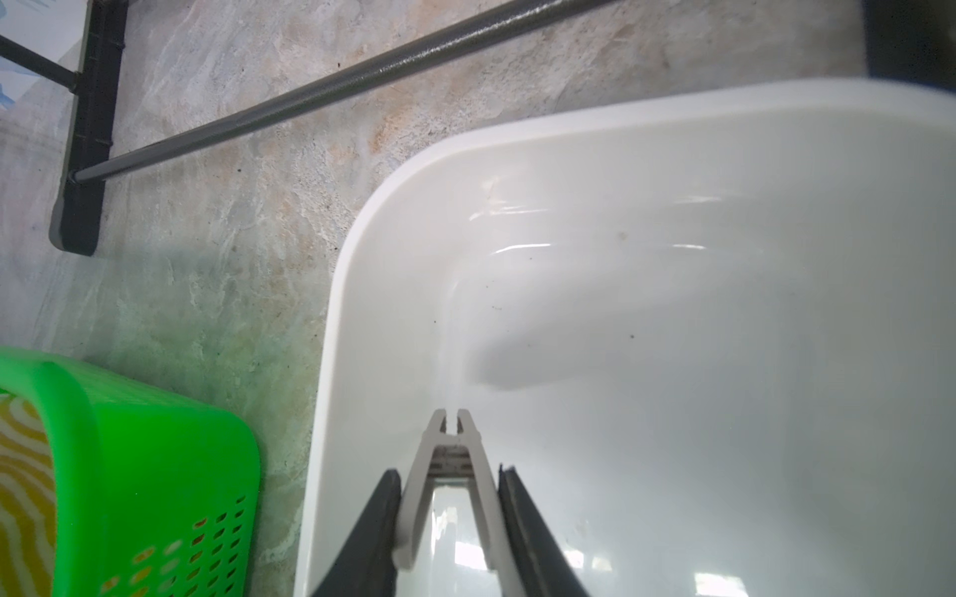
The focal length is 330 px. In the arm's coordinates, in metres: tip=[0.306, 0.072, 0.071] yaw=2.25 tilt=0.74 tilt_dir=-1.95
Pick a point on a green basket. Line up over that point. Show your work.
Green basket: at (154, 456)
Where the gripper would land: (459, 489)
Error right in the picture ≈ -0.139 m
Error up in the picture ≈ -0.005 m (measured in the arm's xy plane; from this camera angle, the point appears above the landing spot)
Picture right, in the arm's axes = (cos(yaw), sin(yaw)) = (cos(2.25), sin(2.25)) = (-0.628, 0.778)
Picture up, in the arm's axes = (-sin(yaw), cos(yaw)) = (-0.778, -0.628)
Move = error right × picture right + error up × picture up = -0.139 × (-0.628, 0.778) + (-0.005) × (-0.778, -0.628) = (0.091, -0.105) m
Goal = tip + move = (0.306, 0.072) + (0.091, -0.105) = (0.397, -0.033) m
Length of the move = √(0.091² + (-0.105)²) = 0.139 m
Lined up already (within 0.02 m)? 0.139 ≥ 0.02, so no
